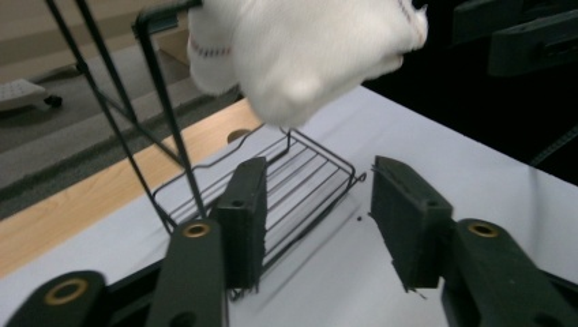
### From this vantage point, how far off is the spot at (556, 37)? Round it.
Roughly 6 in

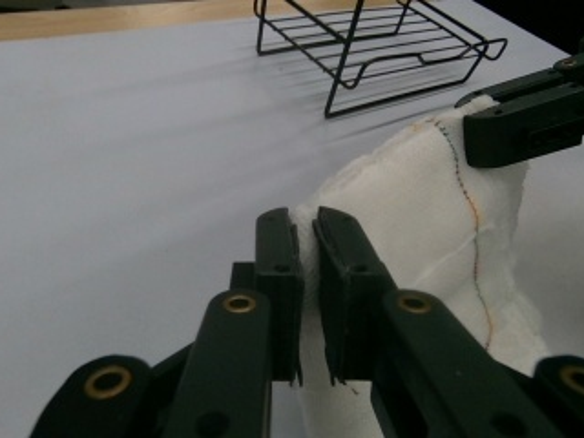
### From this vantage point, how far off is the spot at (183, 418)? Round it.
Roughly 2 in

